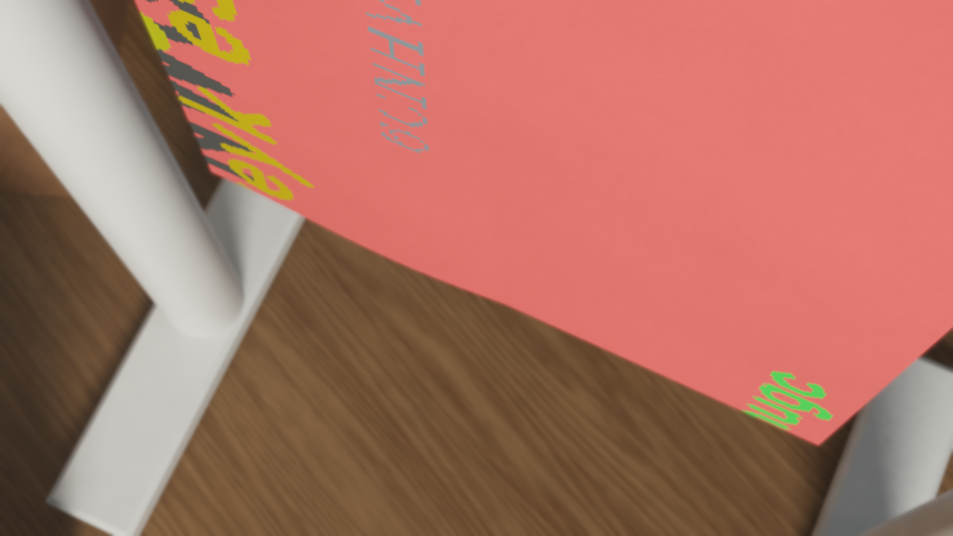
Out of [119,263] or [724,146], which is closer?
[724,146]

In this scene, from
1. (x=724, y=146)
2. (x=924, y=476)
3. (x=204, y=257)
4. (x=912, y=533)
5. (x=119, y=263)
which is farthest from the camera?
(x=119, y=263)

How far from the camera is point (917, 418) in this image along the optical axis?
0.45 meters

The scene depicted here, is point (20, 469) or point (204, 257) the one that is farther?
point (20, 469)

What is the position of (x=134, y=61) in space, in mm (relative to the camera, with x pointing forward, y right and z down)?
(505, -122, -74)

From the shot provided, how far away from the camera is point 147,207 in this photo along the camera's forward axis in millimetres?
352

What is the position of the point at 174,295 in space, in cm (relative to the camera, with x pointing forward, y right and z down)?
(41.6, -8.9, 0.8)

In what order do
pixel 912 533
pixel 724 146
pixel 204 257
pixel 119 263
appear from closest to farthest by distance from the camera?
pixel 724 146 < pixel 912 533 < pixel 204 257 < pixel 119 263

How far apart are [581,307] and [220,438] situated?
26.2 cm

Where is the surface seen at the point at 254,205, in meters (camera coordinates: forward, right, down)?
(0.476, -0.075, -0.021)

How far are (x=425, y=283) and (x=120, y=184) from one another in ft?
0.53

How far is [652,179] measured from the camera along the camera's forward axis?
172 mm

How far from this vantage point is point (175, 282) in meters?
0.41

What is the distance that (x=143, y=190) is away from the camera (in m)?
0.34

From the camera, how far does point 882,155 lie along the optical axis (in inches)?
5.63

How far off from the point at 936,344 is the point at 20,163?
1.016 ft

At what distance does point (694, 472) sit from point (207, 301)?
16.6cm

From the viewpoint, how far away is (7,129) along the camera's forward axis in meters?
0.43

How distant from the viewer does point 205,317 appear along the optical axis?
0.44 meters

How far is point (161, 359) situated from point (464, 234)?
26.2cm

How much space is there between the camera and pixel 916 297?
16.9 cm

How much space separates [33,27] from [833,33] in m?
0.18
